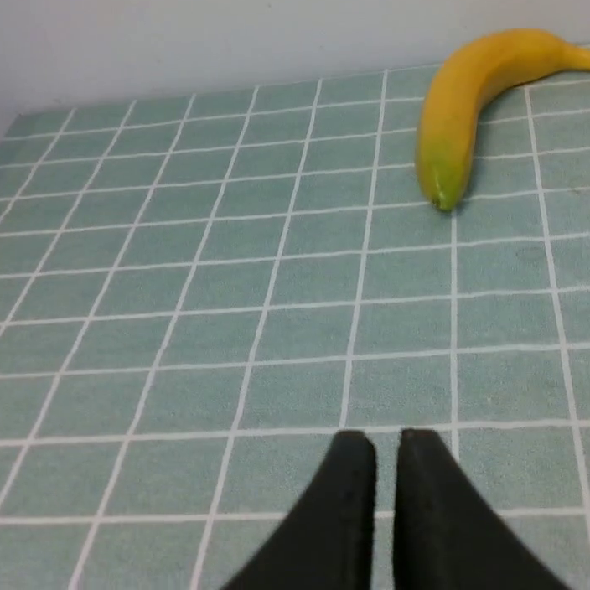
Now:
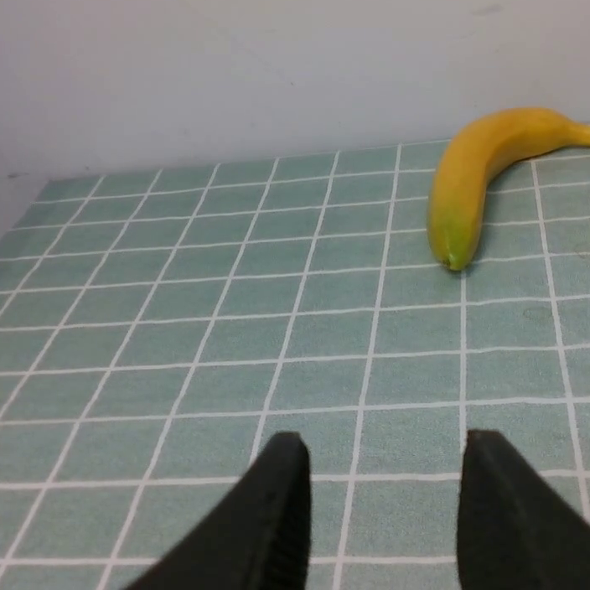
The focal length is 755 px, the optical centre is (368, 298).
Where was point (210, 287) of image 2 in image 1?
[191, 229]
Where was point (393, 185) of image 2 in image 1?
[379, 116]
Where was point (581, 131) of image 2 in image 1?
[576, 54]
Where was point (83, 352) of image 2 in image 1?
[60, 300]
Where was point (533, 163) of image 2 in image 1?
[526, 90]
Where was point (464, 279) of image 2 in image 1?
[455, 218]
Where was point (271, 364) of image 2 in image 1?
[256, 312]
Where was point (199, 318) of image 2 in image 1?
[179, 264]
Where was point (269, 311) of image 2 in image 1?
[253, 255]
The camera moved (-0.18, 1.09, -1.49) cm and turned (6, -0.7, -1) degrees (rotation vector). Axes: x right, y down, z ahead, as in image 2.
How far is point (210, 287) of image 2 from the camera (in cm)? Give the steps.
In image 1: (191, 229)
Lens distortion: small
With the camera's turn undone = (191, 229) rotated by (-6, 0.7, 1) degrees = (202, 305)
Parallax in y = 305 - 287 = 18 px
Pixels from centre = 305 - 298 = 7 px
Depth = (focal length · move down - pixels from centre · move ahead) / parallax = (755 · 1.09 - 7 · (-1.49)) / 18 = (822.95 - (-10.43)) / 18 = 833.38 / 18 = 46.3 cm
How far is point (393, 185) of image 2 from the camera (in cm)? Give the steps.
In image 1: (379, 116)
Lens distortion: small
With the camera's turn undone = (379, 116) rotated by (-6, 0.7, 1) degrees = (390, 198)
Parallax in y = 198 - 185 = 13 px
Pixels from centre = 198 - 298 = -100 px
Depth = (focal length · move down - pixels from centre · move ahead) / parallax = (755 · 1.09 - (-100) · (-1.49)) / 13 = (822.95 - 149) / 13 = 673.95 / 13 = 51.8 cm
